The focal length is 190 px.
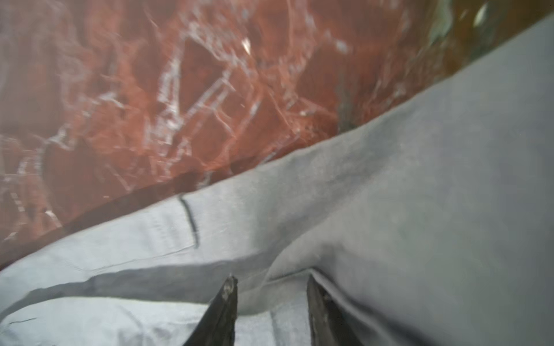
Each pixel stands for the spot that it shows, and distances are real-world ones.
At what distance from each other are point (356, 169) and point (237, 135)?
6.9cm

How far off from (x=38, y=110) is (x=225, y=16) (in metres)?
0.225

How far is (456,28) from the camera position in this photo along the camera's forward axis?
7.9 cm

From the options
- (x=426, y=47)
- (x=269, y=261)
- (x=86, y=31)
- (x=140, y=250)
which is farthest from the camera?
(x=86, y=31)

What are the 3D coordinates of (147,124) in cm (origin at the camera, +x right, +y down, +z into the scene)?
(-9.1, -3.5, 14.5)

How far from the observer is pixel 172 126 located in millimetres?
136

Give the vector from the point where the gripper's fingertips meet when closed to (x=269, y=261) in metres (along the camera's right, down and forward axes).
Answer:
(0.001, -0.003, 0.019)

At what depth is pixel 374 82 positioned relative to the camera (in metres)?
0.091

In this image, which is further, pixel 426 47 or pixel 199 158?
pixel 199 158

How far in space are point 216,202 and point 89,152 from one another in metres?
0.145

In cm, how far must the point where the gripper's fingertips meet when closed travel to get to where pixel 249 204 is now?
4.0

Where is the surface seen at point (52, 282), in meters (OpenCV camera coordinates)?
(-0.205, 0.095, 0.183)

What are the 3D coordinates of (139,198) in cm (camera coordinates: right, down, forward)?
(-10.3, 1.8, 15.5)

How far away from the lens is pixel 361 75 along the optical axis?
0.092 meters

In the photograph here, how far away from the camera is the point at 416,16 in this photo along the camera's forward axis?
83 mm

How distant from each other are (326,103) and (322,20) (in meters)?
0.038

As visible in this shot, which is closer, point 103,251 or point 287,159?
point 287,159

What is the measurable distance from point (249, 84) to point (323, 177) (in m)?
0.066

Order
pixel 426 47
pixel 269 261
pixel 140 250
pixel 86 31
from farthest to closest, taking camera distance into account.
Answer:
pixel 86 31 → pixel 140 250 → pixel 269 261 → pixel 426 47

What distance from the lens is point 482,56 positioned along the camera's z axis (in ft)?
0.251

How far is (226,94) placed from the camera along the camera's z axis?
0.119 metres

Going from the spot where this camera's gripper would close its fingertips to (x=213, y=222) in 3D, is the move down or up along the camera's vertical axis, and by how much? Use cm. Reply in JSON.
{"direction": "up", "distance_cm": 2.3}

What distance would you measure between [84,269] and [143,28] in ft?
0.606

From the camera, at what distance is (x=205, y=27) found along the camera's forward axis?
0.120m

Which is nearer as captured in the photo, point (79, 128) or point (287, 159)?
point (287, 159)

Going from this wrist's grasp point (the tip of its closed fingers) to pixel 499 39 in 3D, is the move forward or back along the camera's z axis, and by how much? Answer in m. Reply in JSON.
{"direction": "back", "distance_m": 0.020}

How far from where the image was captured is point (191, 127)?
0.131 metres
